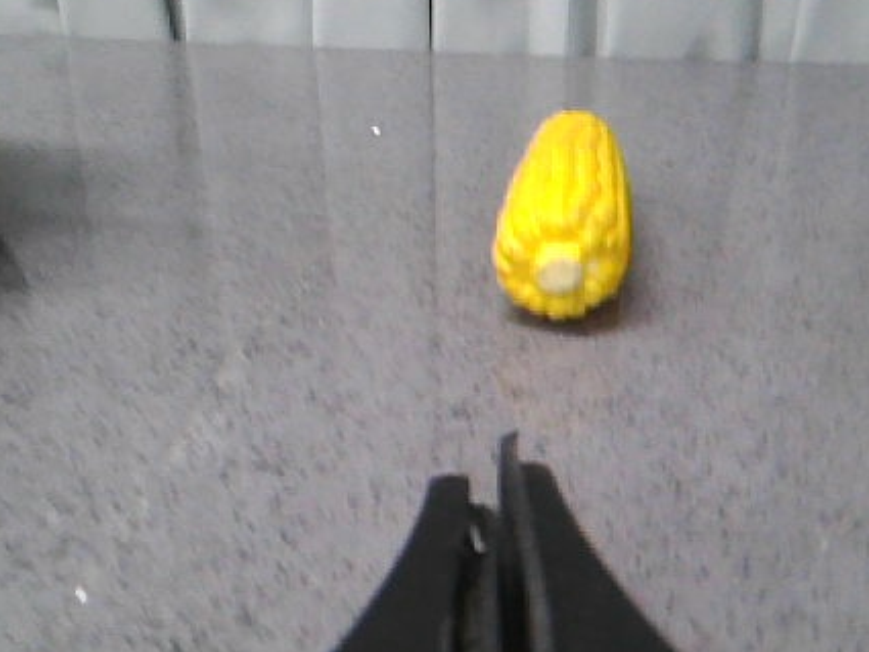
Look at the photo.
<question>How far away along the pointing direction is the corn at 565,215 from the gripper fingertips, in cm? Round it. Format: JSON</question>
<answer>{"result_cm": 24}</answer>
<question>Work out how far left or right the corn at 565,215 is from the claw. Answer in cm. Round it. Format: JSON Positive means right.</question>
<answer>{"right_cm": 3}</answer>
